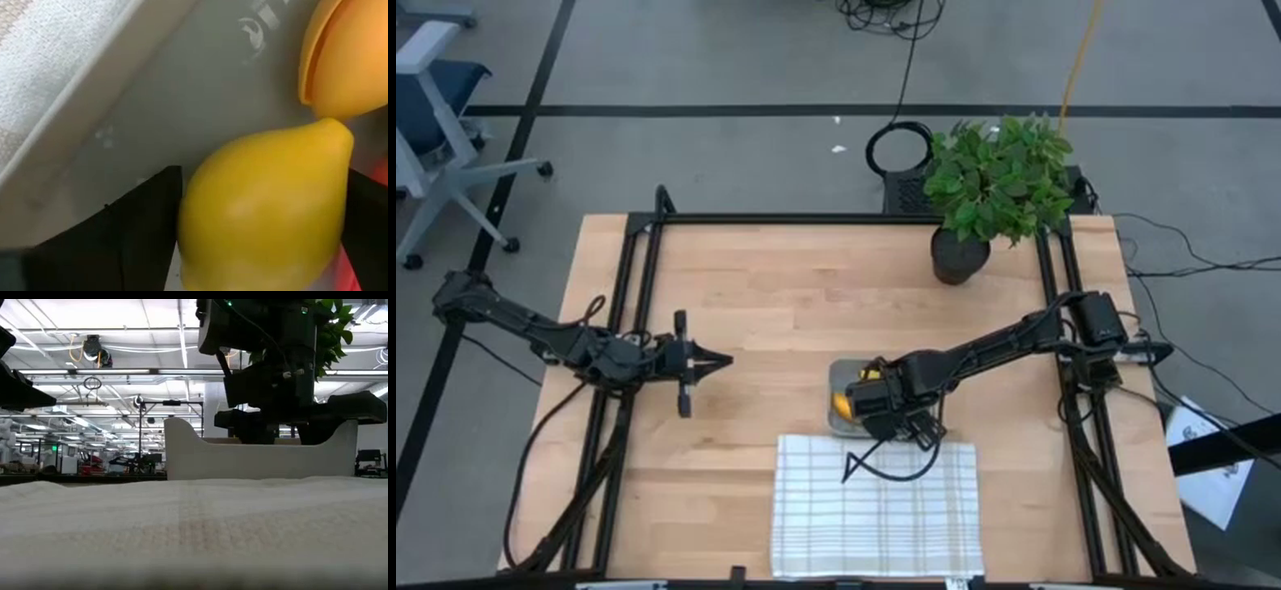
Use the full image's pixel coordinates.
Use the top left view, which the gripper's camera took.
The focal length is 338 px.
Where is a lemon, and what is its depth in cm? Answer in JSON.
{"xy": [264, 208], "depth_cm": 7.1}
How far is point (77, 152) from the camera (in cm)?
10.4
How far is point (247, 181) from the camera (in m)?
0.074
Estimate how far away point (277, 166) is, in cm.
7.5
